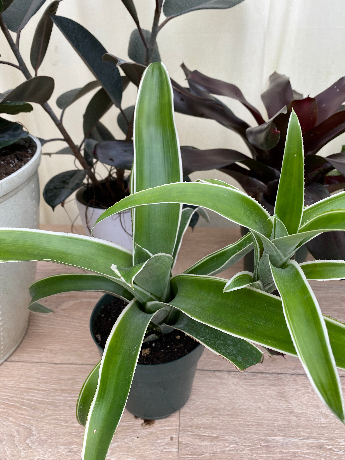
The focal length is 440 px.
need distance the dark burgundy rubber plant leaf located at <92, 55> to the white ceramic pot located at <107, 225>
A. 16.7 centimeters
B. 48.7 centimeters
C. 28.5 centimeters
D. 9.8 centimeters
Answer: C. 28.5 centimeters
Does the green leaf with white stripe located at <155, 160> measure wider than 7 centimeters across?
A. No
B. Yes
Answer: A. No
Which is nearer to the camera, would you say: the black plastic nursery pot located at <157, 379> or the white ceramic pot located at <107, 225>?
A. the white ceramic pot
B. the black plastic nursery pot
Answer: B. the black plastic nursery pot
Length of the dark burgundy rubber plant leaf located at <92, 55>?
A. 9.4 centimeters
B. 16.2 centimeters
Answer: B. 16.2 centimeters
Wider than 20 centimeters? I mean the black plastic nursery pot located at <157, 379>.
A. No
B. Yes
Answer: A. No
